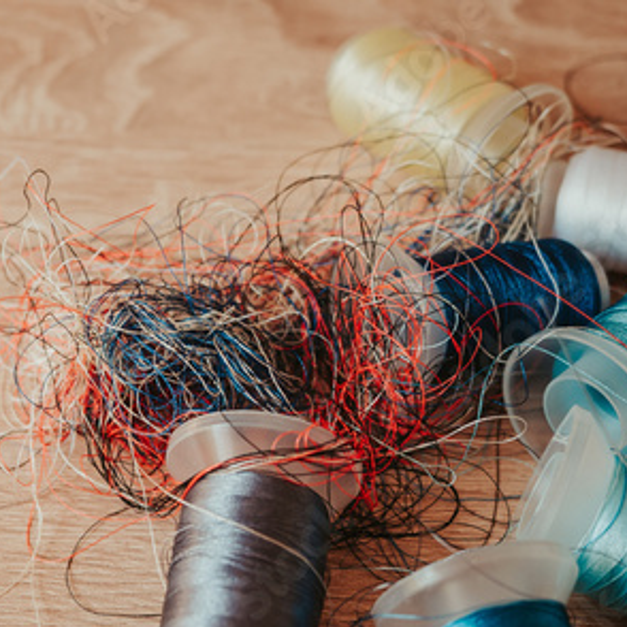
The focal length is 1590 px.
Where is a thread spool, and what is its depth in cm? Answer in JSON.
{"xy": [248, 570], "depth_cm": 40.4}
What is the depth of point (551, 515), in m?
0.408
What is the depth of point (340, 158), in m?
0.544
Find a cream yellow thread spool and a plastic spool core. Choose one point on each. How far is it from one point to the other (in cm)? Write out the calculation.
Cream yellow thread spool: pixel (425, 107), depth ~ 51.9 cm
Plastic spool core: pixel (472, 587), depth ~ 39.1 cm
Difference in the image plane ~ 14.2 cm
Depth difference = 51.9 - 39.1 = 12.8 cm
Distance = sqrt(difference in the image plane**2 + depth difference**2) = sqrt(14.2**2 + 12.8**2) = 19.1 cm
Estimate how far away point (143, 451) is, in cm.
46.5
